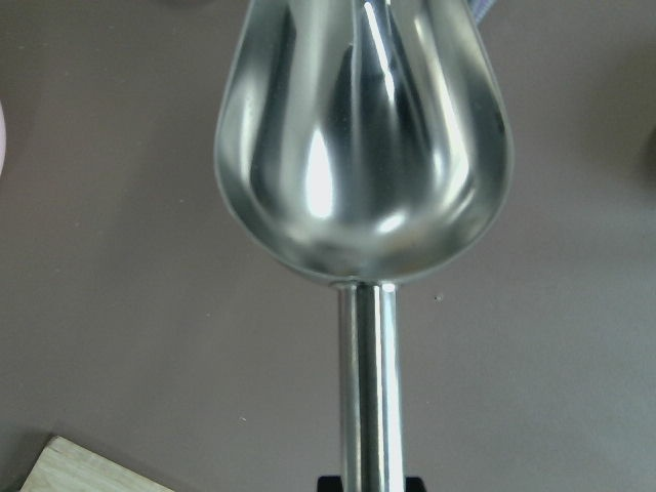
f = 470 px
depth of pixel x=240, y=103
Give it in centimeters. 14.4 cm.
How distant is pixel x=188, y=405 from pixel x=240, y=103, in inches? Looks like 13.0 in.
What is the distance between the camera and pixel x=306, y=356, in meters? About 0.400 m from the camera.
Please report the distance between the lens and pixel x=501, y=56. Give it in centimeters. Looks like 35.4 cm.
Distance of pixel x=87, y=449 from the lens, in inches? The depth is 16.1 in.
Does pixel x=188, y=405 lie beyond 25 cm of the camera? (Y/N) Y
